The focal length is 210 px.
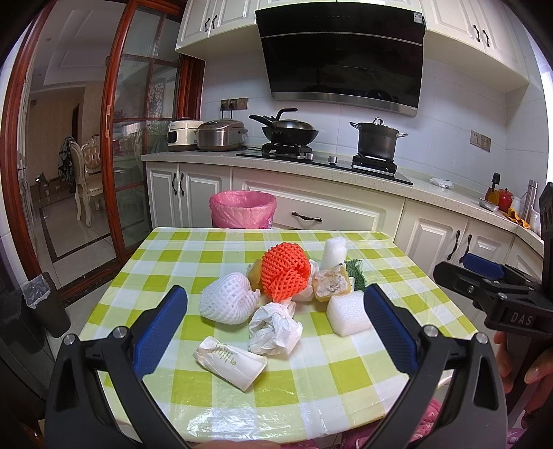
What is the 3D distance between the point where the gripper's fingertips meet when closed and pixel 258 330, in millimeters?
205

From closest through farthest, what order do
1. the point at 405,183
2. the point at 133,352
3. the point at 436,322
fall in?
1. the point at 133,352
2. the point at 436,322
3. the point at 405,183

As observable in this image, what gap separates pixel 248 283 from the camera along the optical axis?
35.9 centimetres

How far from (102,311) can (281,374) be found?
35.2cm

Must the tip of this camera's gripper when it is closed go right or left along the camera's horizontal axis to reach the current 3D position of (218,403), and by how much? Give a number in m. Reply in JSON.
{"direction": "left", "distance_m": 0.073}

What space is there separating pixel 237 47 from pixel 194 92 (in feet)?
1.847

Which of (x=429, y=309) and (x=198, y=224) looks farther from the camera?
(x=198, y=224)

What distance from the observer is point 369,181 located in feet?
2.245

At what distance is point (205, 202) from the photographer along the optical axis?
3.562 feet

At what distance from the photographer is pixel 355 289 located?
1.265 ft

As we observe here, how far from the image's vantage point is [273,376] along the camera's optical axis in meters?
0.246

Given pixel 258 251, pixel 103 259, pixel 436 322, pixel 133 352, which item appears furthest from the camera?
pixel 103 259

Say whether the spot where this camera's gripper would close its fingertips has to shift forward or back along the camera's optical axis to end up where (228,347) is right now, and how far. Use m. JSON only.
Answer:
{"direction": "forward", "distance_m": 0.109}

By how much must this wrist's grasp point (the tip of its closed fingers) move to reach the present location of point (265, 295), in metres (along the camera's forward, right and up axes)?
(0.276, -0.019, -0.100)

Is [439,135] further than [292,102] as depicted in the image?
No

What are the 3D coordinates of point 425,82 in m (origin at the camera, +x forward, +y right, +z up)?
(0.821, 0.911, 0.886)

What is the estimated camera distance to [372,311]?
9.9 centimetres

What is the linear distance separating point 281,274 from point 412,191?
0.583m

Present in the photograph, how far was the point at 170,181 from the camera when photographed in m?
1.148

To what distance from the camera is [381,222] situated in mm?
739

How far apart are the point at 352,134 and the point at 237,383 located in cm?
133.9

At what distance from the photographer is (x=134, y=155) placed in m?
1.272

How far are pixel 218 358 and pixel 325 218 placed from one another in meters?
0.691

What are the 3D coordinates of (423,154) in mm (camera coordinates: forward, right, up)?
(1004, 892, 442)

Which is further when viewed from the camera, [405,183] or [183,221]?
[183,221]

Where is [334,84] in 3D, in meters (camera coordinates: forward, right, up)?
(0.981, 0.332, 0.811)

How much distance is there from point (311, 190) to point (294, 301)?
21.22 inches
